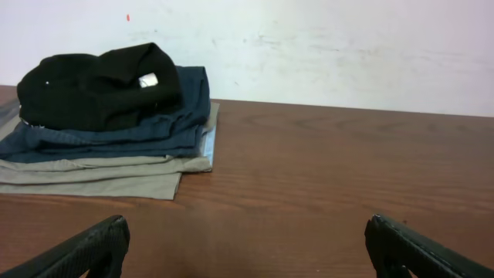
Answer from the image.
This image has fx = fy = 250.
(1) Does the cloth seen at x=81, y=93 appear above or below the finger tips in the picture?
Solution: Above
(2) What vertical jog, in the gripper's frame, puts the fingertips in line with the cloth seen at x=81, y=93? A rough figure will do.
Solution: Down by 3 cm
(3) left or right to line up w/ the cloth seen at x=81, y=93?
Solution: Left
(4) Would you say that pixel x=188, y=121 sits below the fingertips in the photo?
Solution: No
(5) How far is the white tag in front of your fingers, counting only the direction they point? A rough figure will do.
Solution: 35 cm
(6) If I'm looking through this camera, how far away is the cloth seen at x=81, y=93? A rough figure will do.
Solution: 36 cm
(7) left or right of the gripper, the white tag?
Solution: Left
